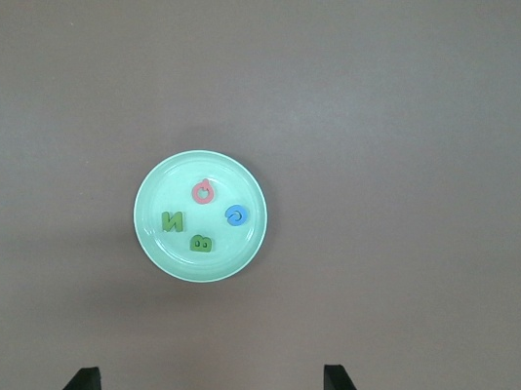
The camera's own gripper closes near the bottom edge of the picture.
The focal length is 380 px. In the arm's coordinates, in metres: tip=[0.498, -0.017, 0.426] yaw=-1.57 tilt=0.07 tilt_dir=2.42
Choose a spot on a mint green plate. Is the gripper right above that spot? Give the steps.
Mint green plate: pixel (201, 231)
Where the gripper would land: (240, 228)
Gap right in the image ≈ -0.060 m
Gap up in the image ≈ -0.005 m
Image right, in the arm's axes = (cos(yaw), sin(yaw)) = (cos(-1.57), sin(-1.57)) = (0.001, -1.000)
Image up, in the arm's axes = (-sin(yaw), cos(yaw)) = (1.000, 0.001)
Move = gap right × image right + gap up × image up = -0.060 × (0.001, -1.000) + (-0.005) × (1.000, 0.001) = (-0.005, 0.060) m
Target = tip + move = (0.498, -0.017) + (-0.005, 0.060) = (0.493, 0.043) m
Length of the move = √((-0.005)² + 0.060²) = 0.060 m
Lined up (within 0.02 m)? 0.060 ≥ 0.02, so no
